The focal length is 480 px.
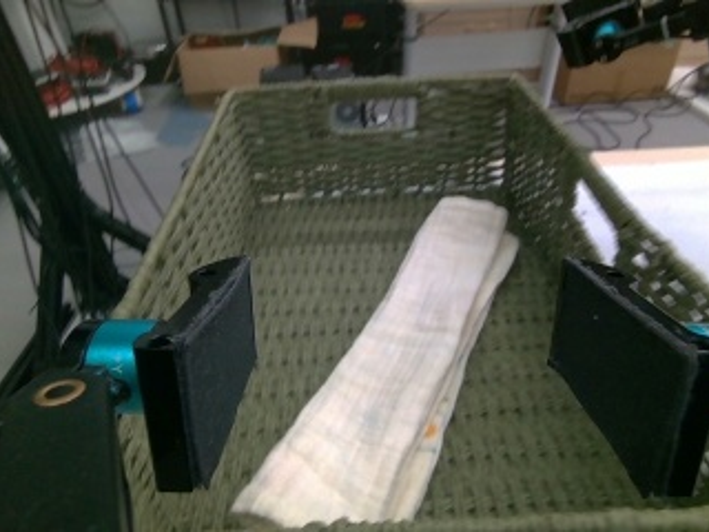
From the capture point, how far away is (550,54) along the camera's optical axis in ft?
6.171

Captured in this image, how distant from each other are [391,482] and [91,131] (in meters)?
2.562

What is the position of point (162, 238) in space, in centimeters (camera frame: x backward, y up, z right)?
(-25.4, 1.5, -10.1)

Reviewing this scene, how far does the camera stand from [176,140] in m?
2.270

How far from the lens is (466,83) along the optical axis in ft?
1.401

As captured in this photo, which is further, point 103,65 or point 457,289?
point 103,65

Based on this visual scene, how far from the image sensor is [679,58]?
249.5 cm

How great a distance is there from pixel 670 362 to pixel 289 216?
0.422 meters

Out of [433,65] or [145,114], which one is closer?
[433,65]

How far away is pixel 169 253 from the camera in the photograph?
10.23 inches

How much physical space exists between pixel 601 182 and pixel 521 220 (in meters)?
0.141

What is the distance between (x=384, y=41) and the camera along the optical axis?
2.672 m

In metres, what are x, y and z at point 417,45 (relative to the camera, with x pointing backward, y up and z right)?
(-1.860, 0.856, 0.245)

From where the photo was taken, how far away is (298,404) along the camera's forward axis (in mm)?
303

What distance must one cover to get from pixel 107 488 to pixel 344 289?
0.339 metres

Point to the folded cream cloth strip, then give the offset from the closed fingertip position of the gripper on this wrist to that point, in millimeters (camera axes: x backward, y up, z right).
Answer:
[410, 366], offset (-185, -55, 24)

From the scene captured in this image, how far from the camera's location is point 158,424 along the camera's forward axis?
7.2 cm

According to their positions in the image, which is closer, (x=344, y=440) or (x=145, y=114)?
(x=344, y=440)
